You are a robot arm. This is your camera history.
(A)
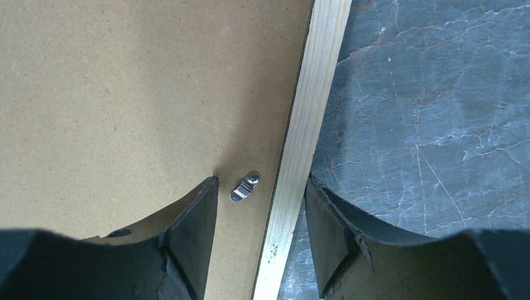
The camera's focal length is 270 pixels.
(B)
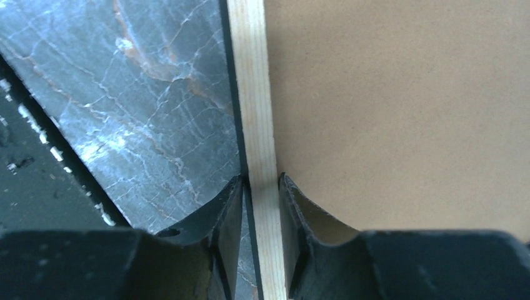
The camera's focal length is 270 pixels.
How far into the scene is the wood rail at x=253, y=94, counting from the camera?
122 mm

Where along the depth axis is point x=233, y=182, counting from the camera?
128 mm

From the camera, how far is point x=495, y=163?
200 mm

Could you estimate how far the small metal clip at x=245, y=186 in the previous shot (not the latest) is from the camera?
153 mm

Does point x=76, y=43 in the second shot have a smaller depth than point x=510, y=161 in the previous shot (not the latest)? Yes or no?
yes

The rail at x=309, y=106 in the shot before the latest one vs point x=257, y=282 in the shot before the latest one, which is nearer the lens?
the rail at x=309, y=106 in the shot before the latest one

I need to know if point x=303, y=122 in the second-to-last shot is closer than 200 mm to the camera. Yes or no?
yes

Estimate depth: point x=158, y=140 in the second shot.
134 mm

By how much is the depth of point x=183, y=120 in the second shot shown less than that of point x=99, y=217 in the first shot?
33 mm

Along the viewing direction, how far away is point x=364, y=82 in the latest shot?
145 mm

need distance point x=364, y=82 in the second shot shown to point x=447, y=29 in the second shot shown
55 mm

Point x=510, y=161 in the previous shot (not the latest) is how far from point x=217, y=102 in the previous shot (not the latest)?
165 mm

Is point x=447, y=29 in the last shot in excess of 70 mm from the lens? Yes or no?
yes

